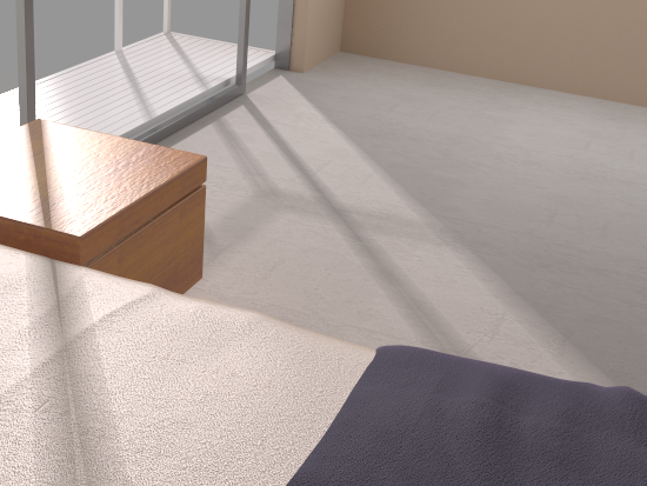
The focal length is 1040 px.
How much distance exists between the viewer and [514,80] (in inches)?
234

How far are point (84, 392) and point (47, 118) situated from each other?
2.95 metres

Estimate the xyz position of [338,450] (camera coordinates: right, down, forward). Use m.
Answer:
(0.02, 0.34, 1.72)

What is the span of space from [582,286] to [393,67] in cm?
272

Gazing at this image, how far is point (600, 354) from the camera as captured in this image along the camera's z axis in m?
3.23

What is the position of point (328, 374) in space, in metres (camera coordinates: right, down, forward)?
(0.01, 0.24, 1.95)

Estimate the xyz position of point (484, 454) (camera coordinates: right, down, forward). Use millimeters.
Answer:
(259, 340, 1691)

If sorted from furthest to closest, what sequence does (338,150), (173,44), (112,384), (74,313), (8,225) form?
(173,44)
(338,150)
(8,225)
(74,313)
(112,384)

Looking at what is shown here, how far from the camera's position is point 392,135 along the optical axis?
4.94m

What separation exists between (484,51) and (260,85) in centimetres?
136

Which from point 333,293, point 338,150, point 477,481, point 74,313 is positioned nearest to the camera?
point 477,481

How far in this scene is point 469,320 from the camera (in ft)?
11.0

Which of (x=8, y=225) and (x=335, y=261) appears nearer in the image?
(x=8, y=225)

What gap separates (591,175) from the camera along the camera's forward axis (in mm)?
4669

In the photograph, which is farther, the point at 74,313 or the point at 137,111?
the point at 137,111

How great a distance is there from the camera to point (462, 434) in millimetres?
1745

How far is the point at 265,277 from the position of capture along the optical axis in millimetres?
3520

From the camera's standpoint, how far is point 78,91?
4.92 meters

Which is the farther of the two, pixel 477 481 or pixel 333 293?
pixel 333 293

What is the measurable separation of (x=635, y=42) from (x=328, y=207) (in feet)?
8.10

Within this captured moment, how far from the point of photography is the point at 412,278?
11.8 ft

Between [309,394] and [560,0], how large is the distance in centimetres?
435

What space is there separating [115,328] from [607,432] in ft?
3.06
